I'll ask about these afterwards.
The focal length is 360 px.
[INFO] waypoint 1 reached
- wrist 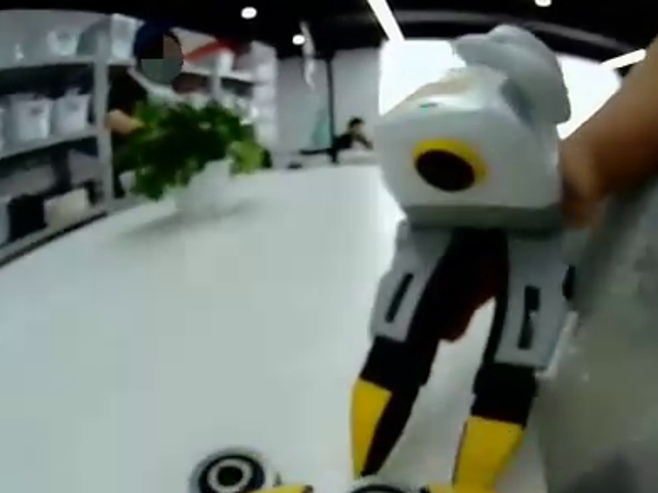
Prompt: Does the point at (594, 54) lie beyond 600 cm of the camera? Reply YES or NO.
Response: NO.

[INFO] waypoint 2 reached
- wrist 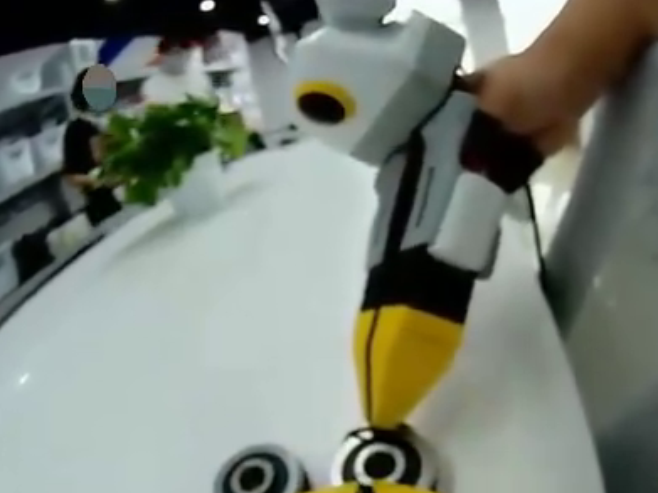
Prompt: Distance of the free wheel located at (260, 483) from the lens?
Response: About 12.0 cm.

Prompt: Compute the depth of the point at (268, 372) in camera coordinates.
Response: About 21.6 cm.

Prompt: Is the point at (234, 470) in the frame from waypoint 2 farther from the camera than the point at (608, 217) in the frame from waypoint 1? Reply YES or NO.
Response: NO.

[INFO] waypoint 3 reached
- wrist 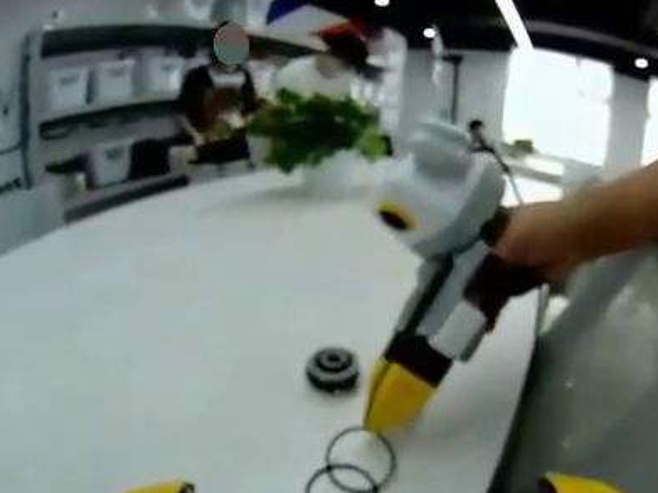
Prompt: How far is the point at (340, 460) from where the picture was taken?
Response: About 20.0 cm.

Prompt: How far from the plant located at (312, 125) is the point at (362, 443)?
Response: About 78.8 cm.

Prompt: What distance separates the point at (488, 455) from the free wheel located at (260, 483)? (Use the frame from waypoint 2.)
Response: About 9.8 cm.

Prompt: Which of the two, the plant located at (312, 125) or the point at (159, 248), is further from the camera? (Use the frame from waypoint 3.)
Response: The plant located at (312, 125).

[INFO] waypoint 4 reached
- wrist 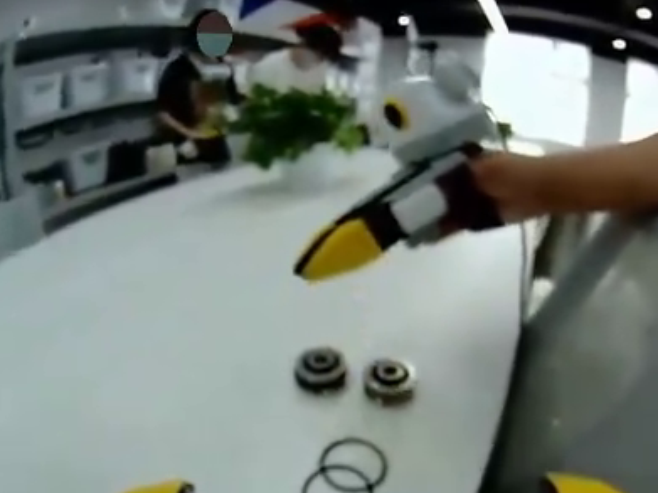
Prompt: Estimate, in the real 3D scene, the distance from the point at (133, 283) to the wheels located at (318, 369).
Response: About 35.7 cm.

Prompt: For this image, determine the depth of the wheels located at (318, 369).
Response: About 26.4 cm.

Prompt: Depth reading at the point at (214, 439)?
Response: About 22.0 cm.

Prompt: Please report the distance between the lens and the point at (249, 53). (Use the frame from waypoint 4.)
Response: About 291.4 cm.

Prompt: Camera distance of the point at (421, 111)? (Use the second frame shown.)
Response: About 14.3 cm.

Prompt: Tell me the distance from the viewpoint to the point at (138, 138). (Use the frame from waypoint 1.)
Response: About 68.2 cm.

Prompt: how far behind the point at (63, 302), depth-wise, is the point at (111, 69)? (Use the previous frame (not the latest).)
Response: About 123.0 cm.

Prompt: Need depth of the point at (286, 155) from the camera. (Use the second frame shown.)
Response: About 135.7 cm.

